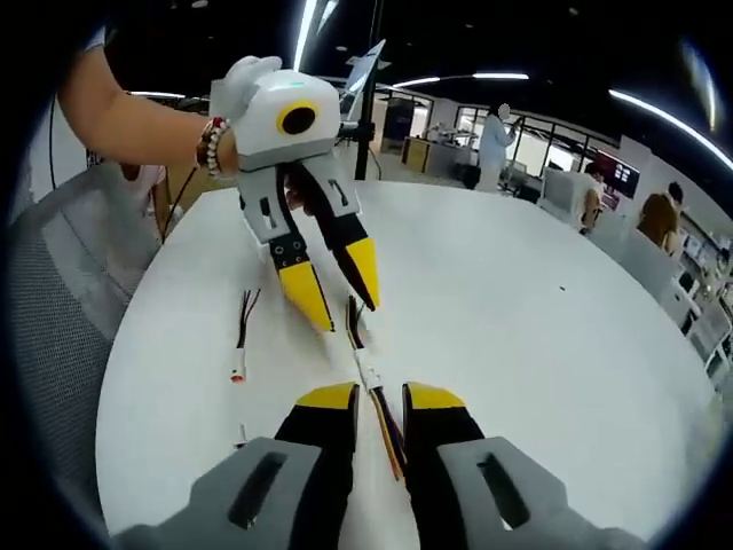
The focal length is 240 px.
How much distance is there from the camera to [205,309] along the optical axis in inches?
7.37

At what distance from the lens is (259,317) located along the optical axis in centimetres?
19.4

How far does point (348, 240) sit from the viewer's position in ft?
0.541

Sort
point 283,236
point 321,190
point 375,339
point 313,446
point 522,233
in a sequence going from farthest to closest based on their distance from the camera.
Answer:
point 522,233, point 375,339, point 321,190, point 283,236, point 313,446

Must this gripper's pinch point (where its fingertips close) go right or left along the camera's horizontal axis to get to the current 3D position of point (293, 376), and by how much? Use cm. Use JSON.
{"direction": "left", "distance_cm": 7.0}

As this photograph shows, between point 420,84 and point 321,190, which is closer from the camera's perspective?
point 321,190

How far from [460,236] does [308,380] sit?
0.342 meters

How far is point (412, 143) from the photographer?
180.95 inches

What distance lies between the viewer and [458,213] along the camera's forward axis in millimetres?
501

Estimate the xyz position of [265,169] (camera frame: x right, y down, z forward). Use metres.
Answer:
(-0.083, -0.083, 0.155)

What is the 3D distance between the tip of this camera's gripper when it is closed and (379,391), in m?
0.030

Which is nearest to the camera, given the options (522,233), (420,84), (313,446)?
(313,446)

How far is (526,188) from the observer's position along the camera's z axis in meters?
3.602

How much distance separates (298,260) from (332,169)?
8.1cm

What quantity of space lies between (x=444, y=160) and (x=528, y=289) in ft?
16.302

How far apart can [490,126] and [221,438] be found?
10.260 ft

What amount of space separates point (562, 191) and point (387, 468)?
7.539ft

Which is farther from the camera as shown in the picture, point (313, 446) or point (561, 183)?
point (561, 183)

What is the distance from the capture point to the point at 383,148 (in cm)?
535.1

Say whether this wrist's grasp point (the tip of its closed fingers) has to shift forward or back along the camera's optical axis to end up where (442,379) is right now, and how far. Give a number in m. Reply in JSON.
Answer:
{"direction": "forward", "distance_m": 0.042}

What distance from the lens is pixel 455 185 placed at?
4.215 m

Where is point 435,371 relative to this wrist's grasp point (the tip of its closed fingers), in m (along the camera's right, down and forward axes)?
(0.036, 0.017, 0.048)

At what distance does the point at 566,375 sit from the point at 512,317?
0.305 feet

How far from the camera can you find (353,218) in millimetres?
171

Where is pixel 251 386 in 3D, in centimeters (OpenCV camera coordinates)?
(-8.7, 7.5, 14.1)

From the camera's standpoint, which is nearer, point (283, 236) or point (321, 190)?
point (283, 236)

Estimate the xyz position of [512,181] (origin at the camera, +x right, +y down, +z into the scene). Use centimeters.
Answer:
(284.7, -202.7, 416.2)
